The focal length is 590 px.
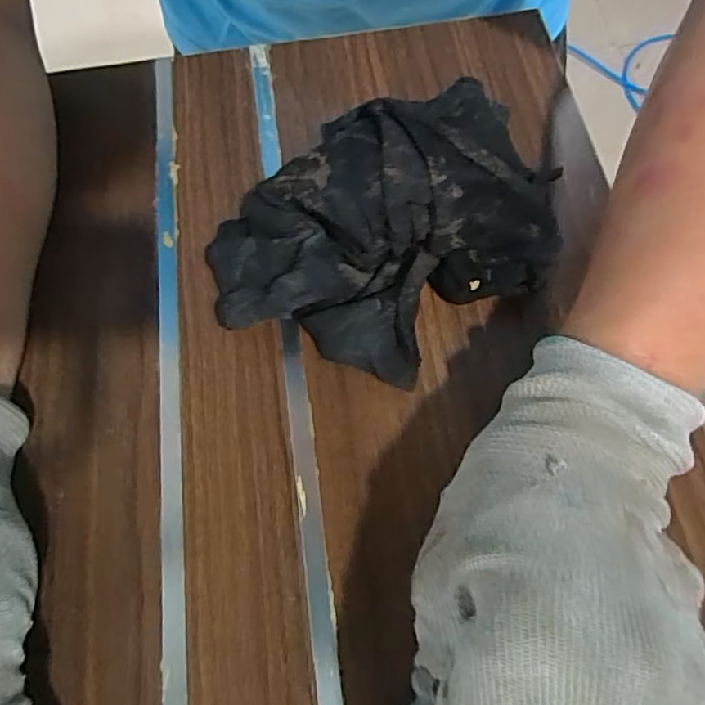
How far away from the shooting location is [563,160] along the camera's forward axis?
277 mm

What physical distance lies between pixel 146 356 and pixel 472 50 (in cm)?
22.4

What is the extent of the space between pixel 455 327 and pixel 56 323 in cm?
16.7

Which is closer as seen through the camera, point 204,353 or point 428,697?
point 428,697

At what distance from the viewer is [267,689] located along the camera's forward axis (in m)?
0.19

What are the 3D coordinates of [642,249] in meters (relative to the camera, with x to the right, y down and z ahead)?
(0.095, -0.034, 0.193)

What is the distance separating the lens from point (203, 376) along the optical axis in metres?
0.24

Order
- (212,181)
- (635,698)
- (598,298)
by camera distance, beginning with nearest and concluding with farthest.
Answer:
(635,698)
(598,298)
(212,181)

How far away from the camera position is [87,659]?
0.644 feet

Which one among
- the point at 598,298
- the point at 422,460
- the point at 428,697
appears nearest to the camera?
the point at 428,697

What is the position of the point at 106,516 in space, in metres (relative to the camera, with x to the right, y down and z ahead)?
(-0.090, 0.060, 0.216)

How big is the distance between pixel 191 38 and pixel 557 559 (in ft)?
1.62

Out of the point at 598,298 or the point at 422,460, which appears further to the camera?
the point at 422,460

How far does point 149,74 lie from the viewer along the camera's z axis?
0.30 m

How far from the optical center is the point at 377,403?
232mm

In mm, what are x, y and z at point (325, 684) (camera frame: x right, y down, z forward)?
(-9, 107, 191)

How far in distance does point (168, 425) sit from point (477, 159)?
155mm

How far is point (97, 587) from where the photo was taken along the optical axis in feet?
0.68

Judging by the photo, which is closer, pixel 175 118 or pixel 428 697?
pixel 428 697

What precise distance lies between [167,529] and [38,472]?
0.06m

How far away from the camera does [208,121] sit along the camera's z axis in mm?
294

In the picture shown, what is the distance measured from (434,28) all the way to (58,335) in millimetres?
243

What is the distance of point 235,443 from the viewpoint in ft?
0.74
